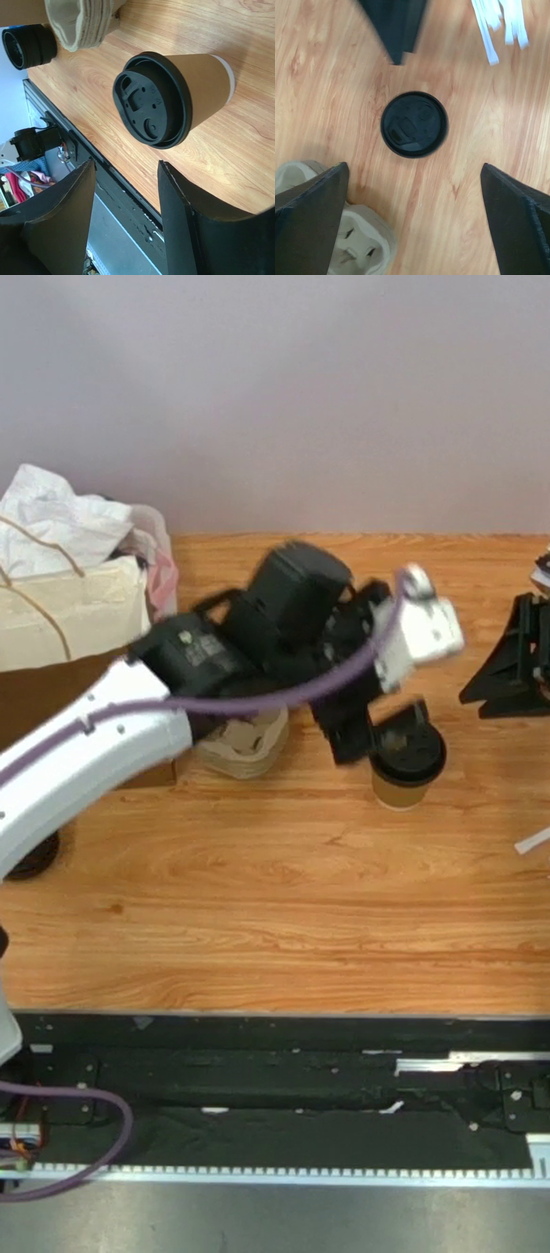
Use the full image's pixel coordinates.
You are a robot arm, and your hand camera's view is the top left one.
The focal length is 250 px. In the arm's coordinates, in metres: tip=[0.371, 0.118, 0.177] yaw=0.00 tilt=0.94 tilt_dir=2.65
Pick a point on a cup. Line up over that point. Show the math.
Cup: at (175, 97)
Going straight down, the gripper lands at: (256, 102)
Gap right in the image: about -0.024 m
Gap up in the image: about 0.020 m
Image right, in the arm's axes = (cos(yaw), sin(yaw)) = (cos(0.00), sin(0.00)) = (1.000, 0.000)
Image up, in the arm's axes = (-sin(yaw), cos(yaw)) = (0.000, 1.000)
Move = gap right * image right + gap up * image up = -0.024 * (1.000, 0.000) + 0.020 * (0.000, 1.000) = (-0.024, 0.020) m
Goal = tip + move = (0.371, 0.118) + (-0.024, 0.020) = (0.347, 0.138) m
Length of the move = sqrt((-0.024)^2 + 0.020^2) = 0.031 m
Lined up before the move (within 0.02 m)? 0.031 >= 0.02, so no
